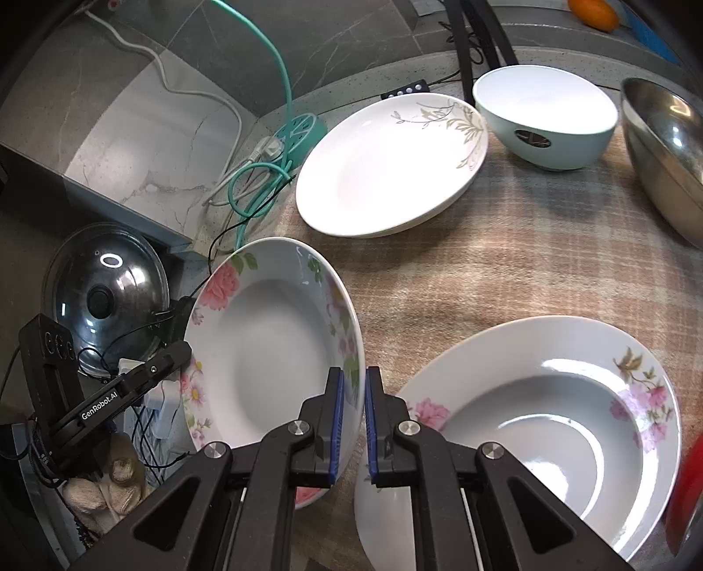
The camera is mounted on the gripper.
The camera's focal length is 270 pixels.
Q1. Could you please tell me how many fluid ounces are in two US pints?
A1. There are 32 US fluid ounces in two US pints.

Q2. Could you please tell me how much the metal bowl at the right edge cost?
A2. I'm sorry, but the photo doesn't show what the metal bowl cost.

Q3. Estimate the distance from the camera to the spot at pixel <551, 468>. Measure in centimeters. Just the number.
A3. 9.6

Q4. Can you tell how far the spot at pixel <481, 439> is from the camera? Measure in centimeters. Just the number.
A4. 12.5

Q5. What's the depth of the spot at pixel <400, 91> in this frame? Measure in centimeters. Just the number.
A5. 28.3

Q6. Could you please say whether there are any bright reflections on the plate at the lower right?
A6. Yes, bright glare from the lighting is visible on that plate's glossy surface.

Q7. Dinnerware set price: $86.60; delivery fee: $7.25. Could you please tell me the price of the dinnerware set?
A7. The dinnerware set is priced at $86.60.

Q8. Does the spot at pixel <356, 223> lie farther from the camera than the beige plaid cloth at <505, 272>? Reply YES or NO.
A8. YES

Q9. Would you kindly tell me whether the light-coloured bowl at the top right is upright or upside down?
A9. It is upright.

